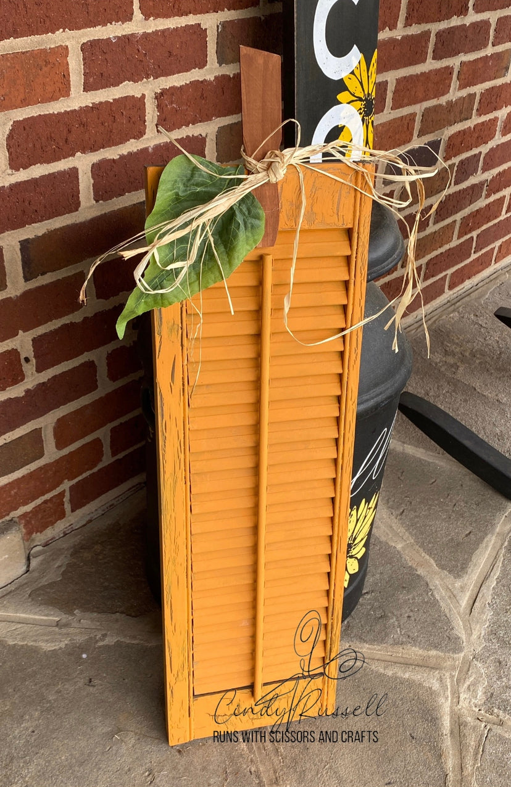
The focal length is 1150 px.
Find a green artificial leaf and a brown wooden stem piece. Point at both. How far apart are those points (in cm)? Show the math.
Green artificial leaf: at (223, 234), depth ≈ 108.0 cm
Brown wooden stem piece: at (261, 123), depth ≈ 107.8 cm
Difference in the image plane ≈ 10.9 cm
Depth difference = 108.0 - 107.8 = 0.2 cm
Straight-line distance = sqrt(difference in the image plane^2 + depth difference^2) = sqrt(10.9^2 + 0.2^2) = 10.9 cm
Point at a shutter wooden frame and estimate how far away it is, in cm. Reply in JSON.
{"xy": [177, 465], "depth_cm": 120.6}
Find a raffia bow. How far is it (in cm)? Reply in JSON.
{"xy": [274, 174], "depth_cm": 108.2}
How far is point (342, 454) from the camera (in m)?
1.27
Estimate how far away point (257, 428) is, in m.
1.22
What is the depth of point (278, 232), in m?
1.13
